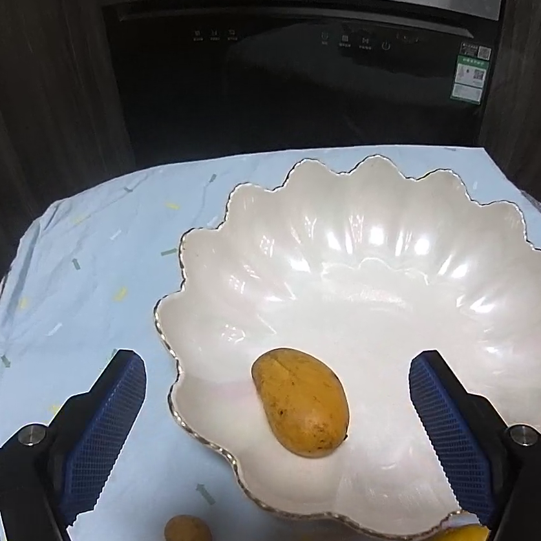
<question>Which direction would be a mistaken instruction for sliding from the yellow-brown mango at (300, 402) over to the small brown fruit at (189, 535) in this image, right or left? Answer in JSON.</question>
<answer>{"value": "right"}</answer>
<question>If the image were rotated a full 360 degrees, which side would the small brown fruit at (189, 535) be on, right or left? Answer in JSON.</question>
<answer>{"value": "left"}</answer>
